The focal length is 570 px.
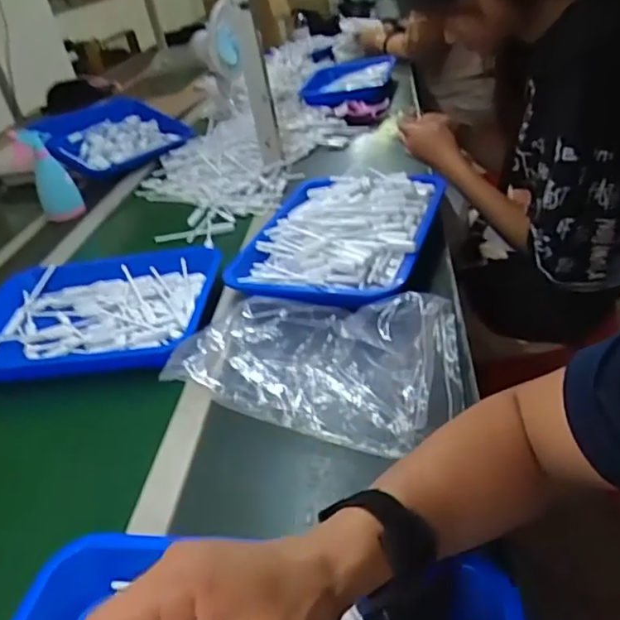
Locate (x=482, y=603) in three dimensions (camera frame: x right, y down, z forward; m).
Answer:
(0.119, 0.202, 0.396)

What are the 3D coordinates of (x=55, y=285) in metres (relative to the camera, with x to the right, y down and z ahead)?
(-0.416, -0.041, 0.922)

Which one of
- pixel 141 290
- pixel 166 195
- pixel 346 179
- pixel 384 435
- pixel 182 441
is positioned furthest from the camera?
pixel 166 195

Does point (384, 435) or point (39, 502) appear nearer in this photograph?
point (384, 435)

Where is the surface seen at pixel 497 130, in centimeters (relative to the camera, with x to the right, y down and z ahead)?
(36.3, -34.7, 109.3)

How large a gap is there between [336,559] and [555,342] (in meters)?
0.836

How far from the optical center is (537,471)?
1.335ft

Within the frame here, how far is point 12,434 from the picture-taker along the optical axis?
74.5cm

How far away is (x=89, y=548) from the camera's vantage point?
46.3cm

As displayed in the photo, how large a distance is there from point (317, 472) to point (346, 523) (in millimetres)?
219

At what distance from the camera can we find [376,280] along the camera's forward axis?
0.761 m

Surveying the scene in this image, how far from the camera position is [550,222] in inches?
33.42

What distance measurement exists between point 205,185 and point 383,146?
0.457m

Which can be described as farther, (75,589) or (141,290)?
(141,290)

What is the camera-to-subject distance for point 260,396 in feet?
1.973

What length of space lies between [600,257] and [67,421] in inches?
31.97

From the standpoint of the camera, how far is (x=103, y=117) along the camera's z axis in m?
1.472

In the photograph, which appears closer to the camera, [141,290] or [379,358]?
[379,358]

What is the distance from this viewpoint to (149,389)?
0.748 meters

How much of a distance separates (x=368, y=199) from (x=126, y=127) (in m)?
0.892

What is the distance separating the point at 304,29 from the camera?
2561 millimetres

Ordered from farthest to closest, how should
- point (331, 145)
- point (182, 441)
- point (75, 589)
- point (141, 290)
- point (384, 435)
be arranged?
point (331, 145), point (141, 290), point (182, 441), point (384, 435), point (75, 589)

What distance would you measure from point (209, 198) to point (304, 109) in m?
0.607
